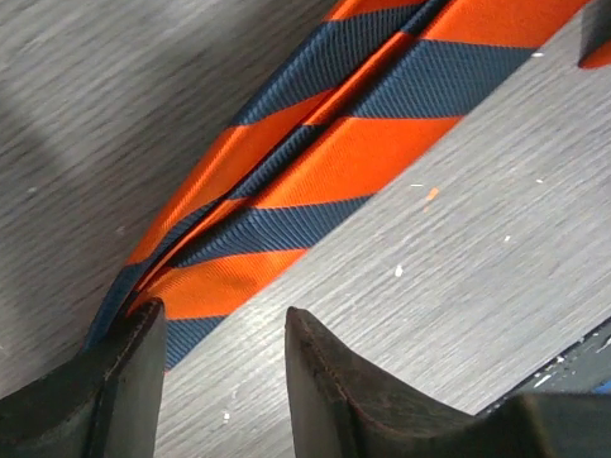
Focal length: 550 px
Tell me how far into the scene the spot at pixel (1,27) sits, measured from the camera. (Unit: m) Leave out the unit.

0.096

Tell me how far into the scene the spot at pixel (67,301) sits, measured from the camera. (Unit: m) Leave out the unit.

0.132

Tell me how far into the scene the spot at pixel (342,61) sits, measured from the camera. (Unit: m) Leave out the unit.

0.131

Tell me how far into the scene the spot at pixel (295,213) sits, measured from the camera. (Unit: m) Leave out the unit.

0.146

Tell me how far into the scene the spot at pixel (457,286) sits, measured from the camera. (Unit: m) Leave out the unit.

0.215

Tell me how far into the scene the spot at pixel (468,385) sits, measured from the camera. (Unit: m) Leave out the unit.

0.262

